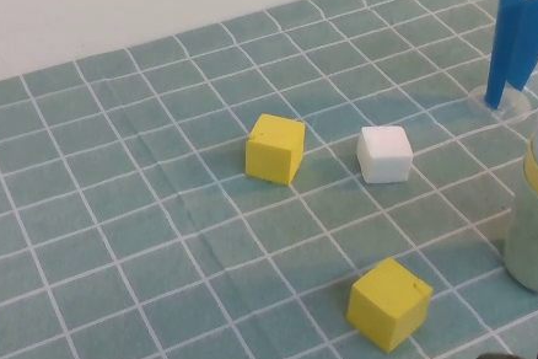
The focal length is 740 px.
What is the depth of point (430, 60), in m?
0.690
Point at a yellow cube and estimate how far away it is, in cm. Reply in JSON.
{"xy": [391, 299], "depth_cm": 44.7}
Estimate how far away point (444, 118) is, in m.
0.630
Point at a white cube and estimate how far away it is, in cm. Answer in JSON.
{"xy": [385, 155], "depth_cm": 54.8}
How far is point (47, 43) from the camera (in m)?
0.665
